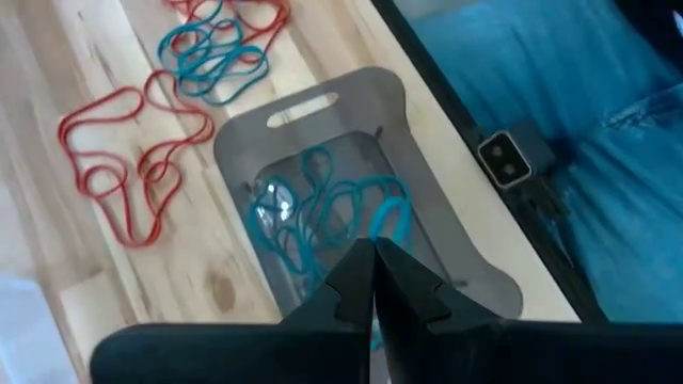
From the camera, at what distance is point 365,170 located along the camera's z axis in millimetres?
305

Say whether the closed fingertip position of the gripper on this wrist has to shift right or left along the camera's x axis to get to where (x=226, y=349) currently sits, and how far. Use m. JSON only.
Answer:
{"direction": "left", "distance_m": 0.022}

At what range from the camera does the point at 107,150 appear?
0.292 metres

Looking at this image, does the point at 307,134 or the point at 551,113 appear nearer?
the point at 307,134

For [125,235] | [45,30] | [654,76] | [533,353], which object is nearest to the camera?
[533,353]

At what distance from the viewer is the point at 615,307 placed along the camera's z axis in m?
0.381

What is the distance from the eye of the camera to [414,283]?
73mm

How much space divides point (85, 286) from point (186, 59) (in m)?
0.211

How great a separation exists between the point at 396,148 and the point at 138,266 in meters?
0.236

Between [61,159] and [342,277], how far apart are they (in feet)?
1.057

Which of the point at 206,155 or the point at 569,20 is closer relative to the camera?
the point at 206,155

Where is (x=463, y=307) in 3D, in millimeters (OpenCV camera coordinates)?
(22, 21, 63)

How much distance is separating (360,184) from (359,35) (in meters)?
0.155

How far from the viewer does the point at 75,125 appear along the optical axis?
0.970ft

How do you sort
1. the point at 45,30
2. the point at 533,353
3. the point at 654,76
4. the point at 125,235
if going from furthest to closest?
the point at 654,76
the point at 45,30
the point at 125,235
the point at 533,353

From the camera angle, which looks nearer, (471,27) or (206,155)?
(206,155)

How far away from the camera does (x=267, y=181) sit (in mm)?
296

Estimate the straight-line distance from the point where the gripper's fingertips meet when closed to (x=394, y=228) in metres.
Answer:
0.186

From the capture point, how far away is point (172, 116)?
0.305m

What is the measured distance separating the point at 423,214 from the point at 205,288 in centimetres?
18.8

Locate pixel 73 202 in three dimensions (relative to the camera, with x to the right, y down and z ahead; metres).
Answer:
(-0.222, 0.006, 0.280)

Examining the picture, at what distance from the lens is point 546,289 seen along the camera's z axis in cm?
29.3

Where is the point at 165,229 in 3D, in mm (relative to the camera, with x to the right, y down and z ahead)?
(-145, 28, 280)

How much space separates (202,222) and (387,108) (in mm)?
193

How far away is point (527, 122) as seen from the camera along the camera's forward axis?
27.2 cm

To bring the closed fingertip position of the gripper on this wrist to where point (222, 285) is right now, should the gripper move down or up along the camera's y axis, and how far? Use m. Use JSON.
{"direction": "down", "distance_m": 0.052}

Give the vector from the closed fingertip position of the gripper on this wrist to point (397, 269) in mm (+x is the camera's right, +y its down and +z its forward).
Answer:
(2, -2, -28)
